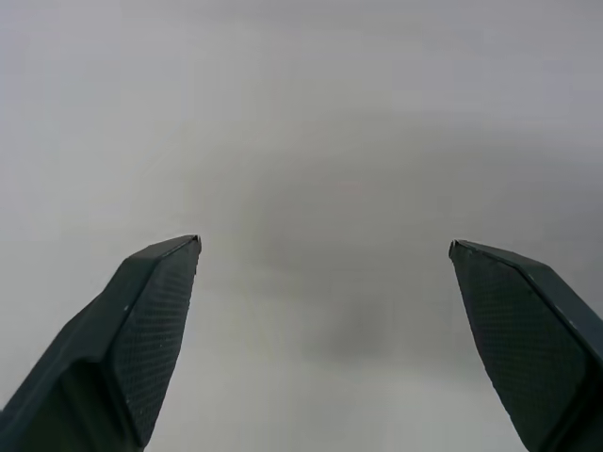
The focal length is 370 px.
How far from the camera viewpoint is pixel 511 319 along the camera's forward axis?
0.242 ft

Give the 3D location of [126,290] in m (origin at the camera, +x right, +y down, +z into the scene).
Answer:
(-0.031, 0.011, 0.065)

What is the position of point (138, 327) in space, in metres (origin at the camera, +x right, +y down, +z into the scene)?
(-0.028, 0.017, 0.064)

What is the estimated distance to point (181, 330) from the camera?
0.09m

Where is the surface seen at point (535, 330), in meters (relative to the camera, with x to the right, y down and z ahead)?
(0.043, 0.019, 0.067)

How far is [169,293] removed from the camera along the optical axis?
7.8 centimetres

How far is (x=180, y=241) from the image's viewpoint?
9.5 centimetres

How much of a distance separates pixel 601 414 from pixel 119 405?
75 millimetres

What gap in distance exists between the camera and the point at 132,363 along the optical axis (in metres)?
0.06

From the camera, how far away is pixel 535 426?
66 millimetres

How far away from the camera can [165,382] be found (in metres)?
0.08

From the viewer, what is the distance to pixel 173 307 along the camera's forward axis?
0.267ft

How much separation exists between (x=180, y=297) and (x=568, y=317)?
0.08 meters

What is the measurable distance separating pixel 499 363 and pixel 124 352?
0.07 metres

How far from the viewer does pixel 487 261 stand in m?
0.08

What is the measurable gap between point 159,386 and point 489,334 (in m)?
0.07

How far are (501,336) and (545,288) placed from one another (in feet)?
0.05
